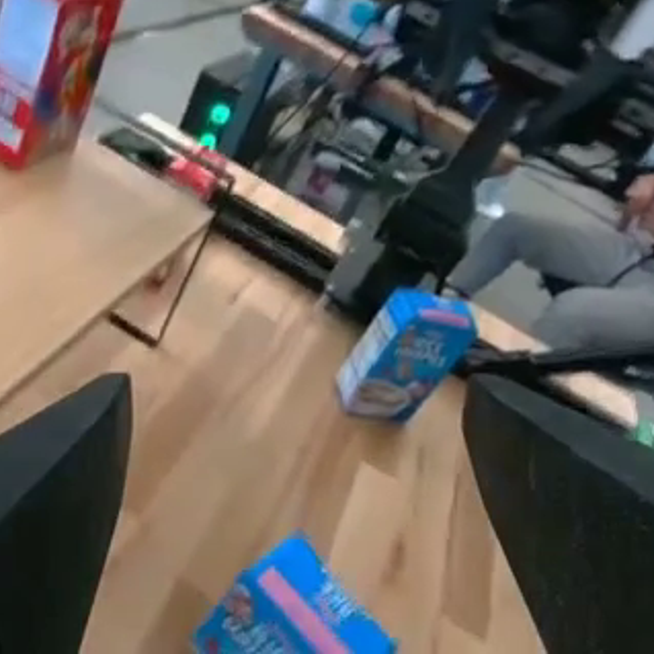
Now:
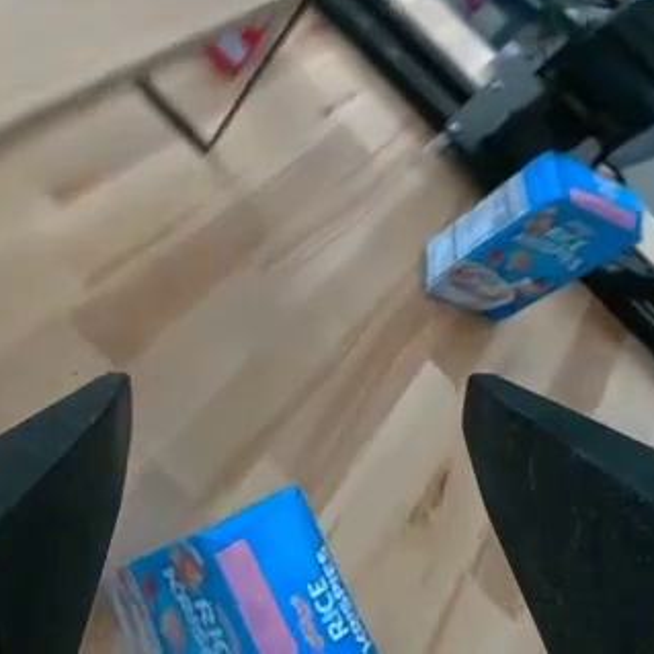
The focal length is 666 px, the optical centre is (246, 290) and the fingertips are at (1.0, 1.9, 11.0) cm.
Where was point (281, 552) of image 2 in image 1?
[299, 569]
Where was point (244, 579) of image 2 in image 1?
[280, 591]
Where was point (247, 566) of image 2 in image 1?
[279, 583]
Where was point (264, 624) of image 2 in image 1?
[301, 615]
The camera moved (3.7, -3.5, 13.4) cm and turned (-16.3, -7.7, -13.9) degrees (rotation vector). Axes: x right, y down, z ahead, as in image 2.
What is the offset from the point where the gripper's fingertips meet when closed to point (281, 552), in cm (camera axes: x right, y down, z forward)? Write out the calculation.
In image 1: (299, 569)
Lens distortion: small
Corrected for the turn = (299, 569) rotated by (16.3, 7.7, 13.9) degrees = (340, 383)
Parallax in y = 383 - 552 = -169 px
Pixels from centre = 383 - 290 = 93 px
Depth = (focal length * move down - pixels from centre * move ahead) / parallax = (666 * (-3.5) - 93 * 13.4) / (-169) = (-2331 - 1246.2) / (-169) = -3577.2 / (-169) = 21.2 cm
Right of the camera = (x - centre x) * depth / focal length = (281 - 246) * 21.2 / 666 = 1.1 cm
Down from the camera = (y - centre y) * depth / focal length = (552 - 290) * 21.2 / 666 = 8.3 cm
From the fingertips = (right, down, depth) - fingertips = (1.1, 8.3, 21.2) - (1.0, 1.9, 11.0) = (0.1, 6.4, 10.2) cm
Would closing now pinch that exact spot? no
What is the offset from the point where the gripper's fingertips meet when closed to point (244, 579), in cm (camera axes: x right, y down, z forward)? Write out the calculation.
In image 1: (280, 591)
Lens distortion: small
Corrected for the turn = (280, 591) rotated by (16.3, 7.7, 13.9) degrees = (317, 397)
Parallax in y = 397 - 579 = -182 px
Pixels from centre = 397 - 290 = 107 px
Depth = (focal length * move down - pixels from centre * move ahead) / parallax = (666 * (-3.5) - 107 * 13.4) / (-182) = (-2331 - 1433.8) / (-182) = -3764.8 / (-182) = 20.7 cm
Right of the camera = (x - centre x) * depth / focal length = (244 - 246) * 20.7 / 666 = -0.1 cm
Down from the camera = (y - centre y) * depth / focal length = (579 - 290) * 20.7 / 666 = 9.0 cm
From the fingertips = (right, down, depth) - fingertips = (-0.1, 9.0, 20.7) - (1.0, 1.9, 11.0) = (-1.1, 7.1, 9.7) cm
Would closing now pinch that exact spot? no
